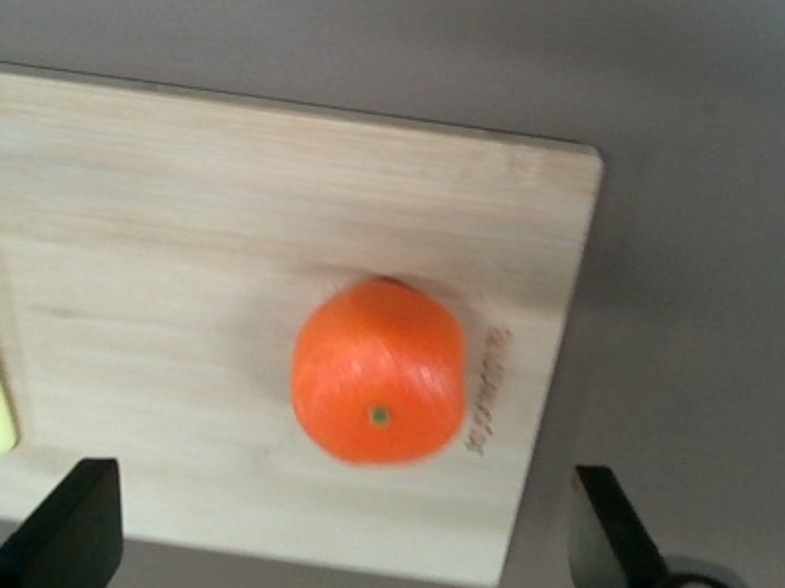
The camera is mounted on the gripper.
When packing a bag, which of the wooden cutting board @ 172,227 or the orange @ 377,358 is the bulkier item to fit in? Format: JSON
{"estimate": "the wooden cutting board"}
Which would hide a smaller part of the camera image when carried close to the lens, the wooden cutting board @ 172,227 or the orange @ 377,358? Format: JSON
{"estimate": "the orange"}
